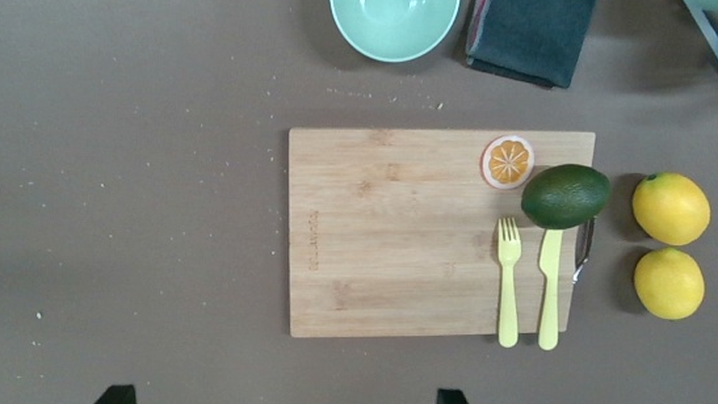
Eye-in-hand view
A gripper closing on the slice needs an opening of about six centimetres.
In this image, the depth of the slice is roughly fifty-four centimetres.
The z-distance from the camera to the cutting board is fifty-five centimetres.
